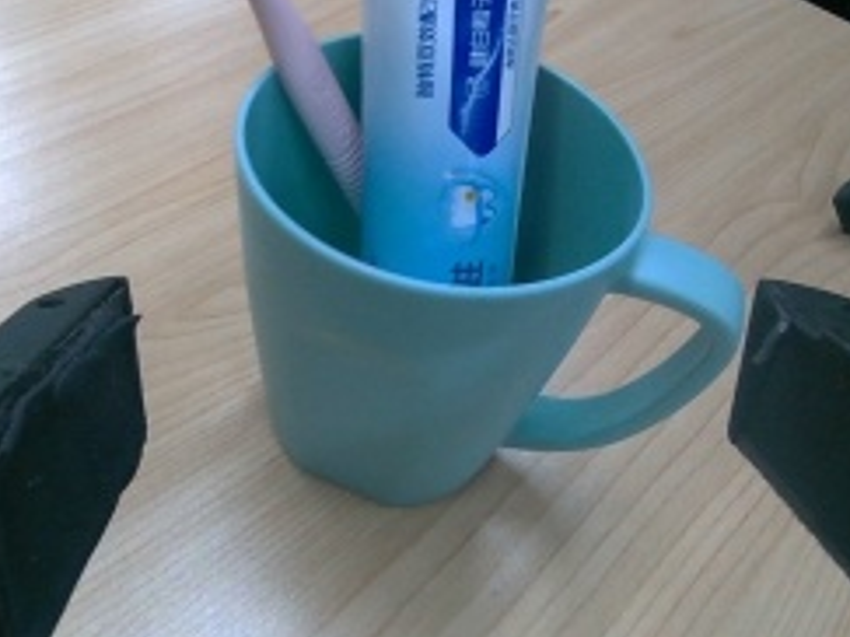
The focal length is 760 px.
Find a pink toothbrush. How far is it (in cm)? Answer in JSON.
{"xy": [288, 33], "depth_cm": 16.1}
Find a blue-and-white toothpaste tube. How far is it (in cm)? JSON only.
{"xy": [442, 85], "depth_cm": 15.2}
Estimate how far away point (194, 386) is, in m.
0.231
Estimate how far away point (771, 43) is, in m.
0.419
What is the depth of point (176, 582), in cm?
19.5
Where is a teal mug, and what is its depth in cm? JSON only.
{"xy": [421, 348], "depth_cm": 14.8}
